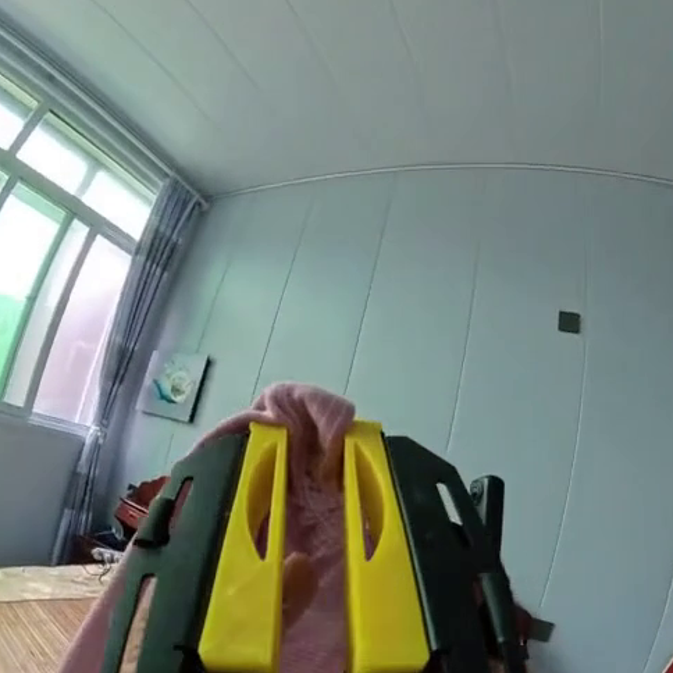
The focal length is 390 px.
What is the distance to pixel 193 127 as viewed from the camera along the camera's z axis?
2.89 metres

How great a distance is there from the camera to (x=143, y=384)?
2.95 metres

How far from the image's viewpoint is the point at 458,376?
6.724 feet

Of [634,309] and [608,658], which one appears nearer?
[608,658]

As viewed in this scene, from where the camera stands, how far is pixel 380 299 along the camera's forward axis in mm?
2449

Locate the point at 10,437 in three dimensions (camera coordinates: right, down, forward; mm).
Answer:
(-2194, 553, 2004)

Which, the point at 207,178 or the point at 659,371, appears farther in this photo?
the point at 207,178

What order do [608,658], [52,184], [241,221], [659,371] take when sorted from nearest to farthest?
[608,658] → [659,371] → [52,184] → [241,221]

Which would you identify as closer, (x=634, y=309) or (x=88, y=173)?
(x=634, y=309)

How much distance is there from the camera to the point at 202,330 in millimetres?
2951

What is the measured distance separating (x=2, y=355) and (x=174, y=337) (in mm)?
1352

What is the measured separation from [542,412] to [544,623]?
3.362ft

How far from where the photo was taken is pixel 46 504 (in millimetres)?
2158

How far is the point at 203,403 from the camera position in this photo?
8.625 feet

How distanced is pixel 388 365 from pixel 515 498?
99.3 centimetres

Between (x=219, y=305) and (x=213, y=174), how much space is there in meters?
1.34

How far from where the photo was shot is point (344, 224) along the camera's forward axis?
2865mm

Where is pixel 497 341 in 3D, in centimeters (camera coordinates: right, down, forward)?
(87.3, 0.0, 206.1)

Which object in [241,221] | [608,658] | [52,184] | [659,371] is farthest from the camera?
[241,221]

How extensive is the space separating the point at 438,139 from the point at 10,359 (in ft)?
10.97

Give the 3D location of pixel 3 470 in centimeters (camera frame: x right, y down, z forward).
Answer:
(-222.9, 76.4, 191.0)

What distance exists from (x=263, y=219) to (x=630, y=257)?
105.61 inches

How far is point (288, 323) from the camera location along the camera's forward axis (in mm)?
2639
